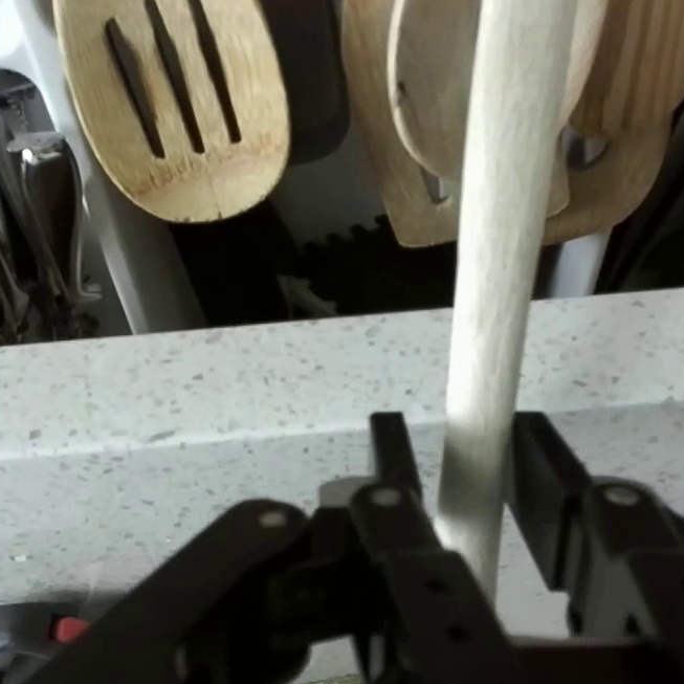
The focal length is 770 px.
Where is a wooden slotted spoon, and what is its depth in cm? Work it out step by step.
Position in the image: (172, 71)
Edge pixels: (78, 111), (287, 111)
Size in pixels = 287 - 78 = 209 px
Physical size: about 5.8 cm
Depth = focal length * physical size / size in pixels = 770 * 5.8 / 209 = 21.4 cm
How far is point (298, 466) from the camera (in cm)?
20.5
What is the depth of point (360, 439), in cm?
19.6
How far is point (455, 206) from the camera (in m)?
0.256
